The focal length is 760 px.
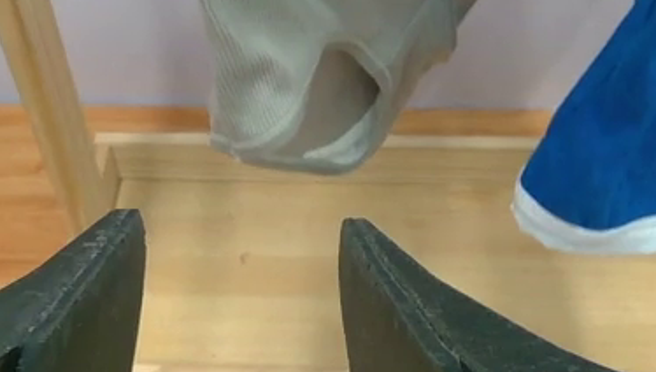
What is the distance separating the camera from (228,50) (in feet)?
0.844

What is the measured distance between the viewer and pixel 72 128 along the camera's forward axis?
45.9 cm

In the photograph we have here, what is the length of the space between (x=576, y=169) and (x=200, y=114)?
20.13 inches

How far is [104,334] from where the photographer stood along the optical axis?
0.393ft

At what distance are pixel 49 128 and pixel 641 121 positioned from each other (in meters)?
0.316

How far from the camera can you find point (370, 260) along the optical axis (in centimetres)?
11.9

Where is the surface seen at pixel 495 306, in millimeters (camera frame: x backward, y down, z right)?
(-620, 93, 128)

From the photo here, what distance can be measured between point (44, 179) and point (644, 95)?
556mm

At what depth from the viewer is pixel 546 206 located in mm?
308

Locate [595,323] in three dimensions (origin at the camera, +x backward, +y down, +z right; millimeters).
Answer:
(-615, 104, 201)

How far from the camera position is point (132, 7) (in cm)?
66.5

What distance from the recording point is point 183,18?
0.676 meters

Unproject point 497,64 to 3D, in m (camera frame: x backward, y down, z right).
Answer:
(-0.732, -0.116, 0.157)

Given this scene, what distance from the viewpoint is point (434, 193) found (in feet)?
2.267

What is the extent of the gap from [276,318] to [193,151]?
6.56 inches

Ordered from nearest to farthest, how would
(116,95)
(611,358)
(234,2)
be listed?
(234,2) < (611,358) < (116,95)

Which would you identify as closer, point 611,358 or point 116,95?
point 611,358

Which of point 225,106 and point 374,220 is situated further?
point 374,220

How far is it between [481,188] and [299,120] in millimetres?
430

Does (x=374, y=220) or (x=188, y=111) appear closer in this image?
(x=374, y=220)

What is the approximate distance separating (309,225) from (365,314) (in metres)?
0.542

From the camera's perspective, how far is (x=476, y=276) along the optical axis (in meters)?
0.637

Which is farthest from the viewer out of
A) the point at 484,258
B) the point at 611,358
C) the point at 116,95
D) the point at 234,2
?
the point at 116,95
